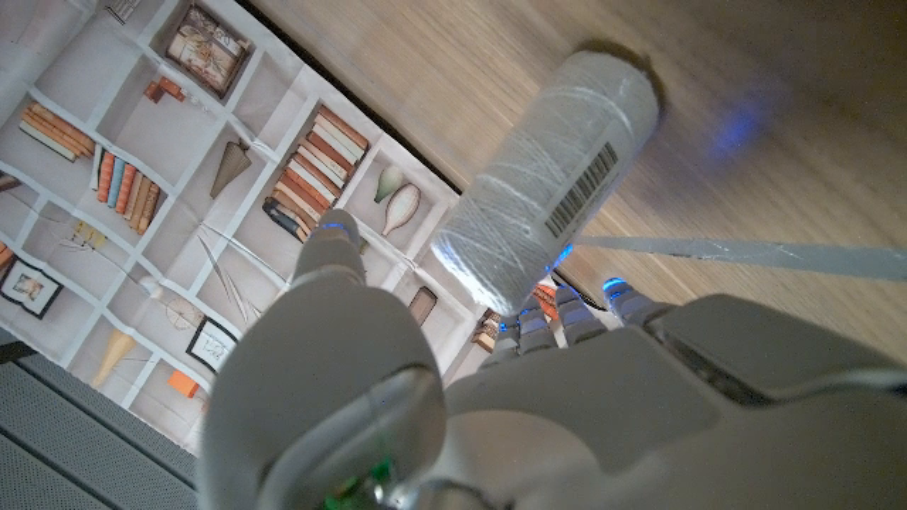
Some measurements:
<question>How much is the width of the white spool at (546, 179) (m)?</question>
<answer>Approximately 0.05 meters.</answer>
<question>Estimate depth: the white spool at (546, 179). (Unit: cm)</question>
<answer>It's 12 centimeters away.</answer>
